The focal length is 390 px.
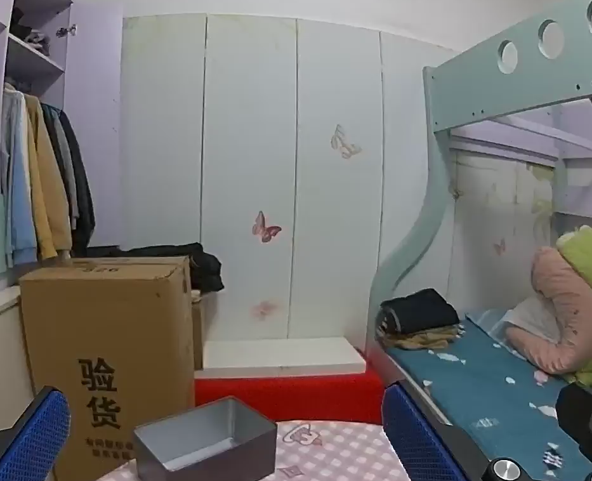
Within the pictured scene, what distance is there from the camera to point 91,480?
93.3 cm

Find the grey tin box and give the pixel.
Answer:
[207,454]

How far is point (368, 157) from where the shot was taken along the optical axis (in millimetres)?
1727

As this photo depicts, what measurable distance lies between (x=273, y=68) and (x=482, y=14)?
1321 millimetres

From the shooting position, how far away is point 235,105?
1599 millimetres

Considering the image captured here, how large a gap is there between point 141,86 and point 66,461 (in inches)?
58.70

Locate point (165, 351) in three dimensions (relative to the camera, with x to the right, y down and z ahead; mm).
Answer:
(-326, 280, 927)

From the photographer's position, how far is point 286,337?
1744 millimetres

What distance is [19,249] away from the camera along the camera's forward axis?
94.4cm

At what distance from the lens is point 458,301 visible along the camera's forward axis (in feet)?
6.153

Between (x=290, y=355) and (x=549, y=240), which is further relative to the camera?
(x=549, y=240)

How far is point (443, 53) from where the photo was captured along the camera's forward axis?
175.0cm

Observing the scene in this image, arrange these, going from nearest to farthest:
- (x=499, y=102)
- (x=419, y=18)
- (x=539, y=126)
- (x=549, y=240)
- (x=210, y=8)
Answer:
(x=499, y=102), (x=539, y=126), (x=210, y=8), (x=419, y=18), (x=549, y=240)

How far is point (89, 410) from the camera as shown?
2.994 ft

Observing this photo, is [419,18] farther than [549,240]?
No

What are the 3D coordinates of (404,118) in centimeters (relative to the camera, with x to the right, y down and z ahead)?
(52.2, -57.3, 173.8)

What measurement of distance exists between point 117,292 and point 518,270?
1.975 meters

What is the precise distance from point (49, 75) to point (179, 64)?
0.574m
